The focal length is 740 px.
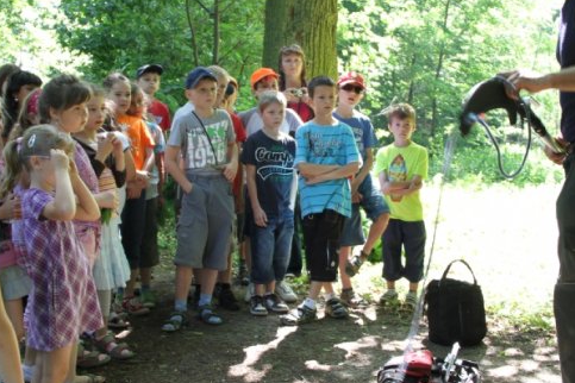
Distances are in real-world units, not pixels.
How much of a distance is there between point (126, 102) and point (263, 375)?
252cm

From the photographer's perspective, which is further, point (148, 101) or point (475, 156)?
point (475, 156)

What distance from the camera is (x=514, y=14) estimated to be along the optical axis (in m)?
34.1

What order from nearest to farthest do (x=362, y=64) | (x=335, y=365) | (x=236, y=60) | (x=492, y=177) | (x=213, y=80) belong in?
1. (x=335, y=365)
2. (x=213, y=80)
3. (x=236, y=60)
4. (x=362, y=64)
5. (x=492, y=177)

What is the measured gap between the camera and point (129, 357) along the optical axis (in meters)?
4.88

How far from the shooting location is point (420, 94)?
33.7m

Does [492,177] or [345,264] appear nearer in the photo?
[345,264]

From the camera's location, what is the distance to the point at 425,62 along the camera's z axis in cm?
3315

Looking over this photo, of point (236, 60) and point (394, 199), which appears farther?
point (236, 60)

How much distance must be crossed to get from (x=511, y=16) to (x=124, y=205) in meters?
31.5

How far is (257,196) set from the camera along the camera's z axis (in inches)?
239

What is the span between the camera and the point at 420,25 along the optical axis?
100 ft

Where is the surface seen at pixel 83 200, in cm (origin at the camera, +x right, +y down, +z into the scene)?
(-101, 4, 369)

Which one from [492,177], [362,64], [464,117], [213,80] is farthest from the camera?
[492,177]

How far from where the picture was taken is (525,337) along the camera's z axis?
5579 millimetres

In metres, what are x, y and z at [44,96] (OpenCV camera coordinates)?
(-1.28, -0.50, 3.89)

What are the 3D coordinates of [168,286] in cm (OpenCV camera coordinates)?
(-113, 89, 704)

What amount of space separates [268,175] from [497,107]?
8.93 feet

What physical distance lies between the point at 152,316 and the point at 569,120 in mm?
3631

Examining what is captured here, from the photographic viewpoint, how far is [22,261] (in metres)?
3.68

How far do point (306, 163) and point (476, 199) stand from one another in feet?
38.1

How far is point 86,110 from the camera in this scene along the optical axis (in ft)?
13.2

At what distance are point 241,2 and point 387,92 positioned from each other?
24.6m
